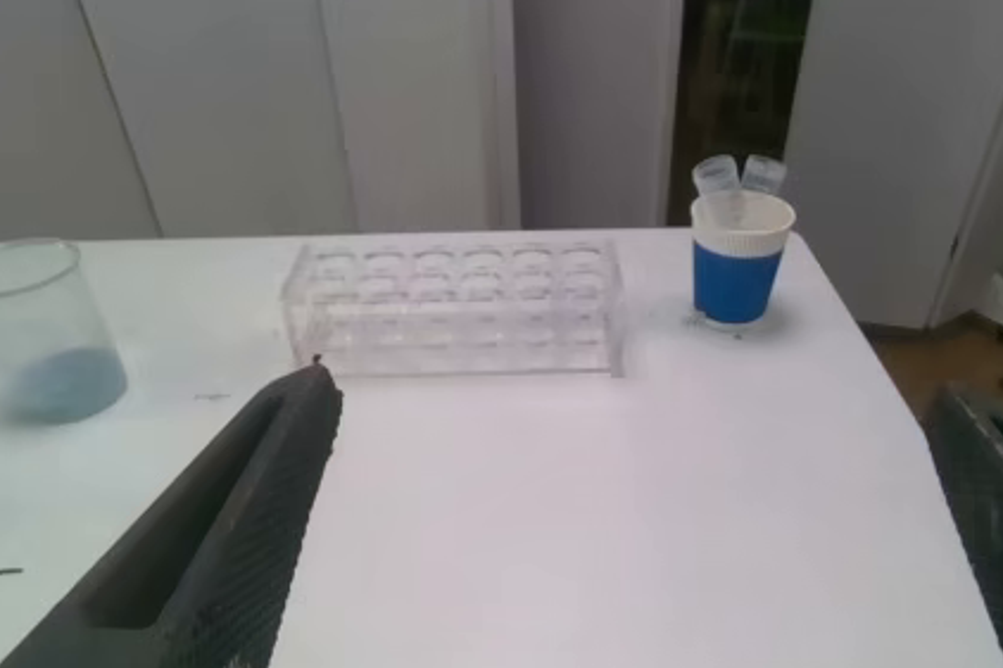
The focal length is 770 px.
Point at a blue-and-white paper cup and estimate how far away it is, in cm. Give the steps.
Position in the image: (745, 219)
Opposite edges: (743, 191), (743, 322)
Span in pixels = 322 - 191 = 131 px
Actual span ≈ 9.9 cm
Depth = focal length · actual span / span in pixels = 770 · 9.9 / 131 = 58.2 cm
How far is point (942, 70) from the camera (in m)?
1.453
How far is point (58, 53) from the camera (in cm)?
127.7
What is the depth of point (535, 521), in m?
0.461
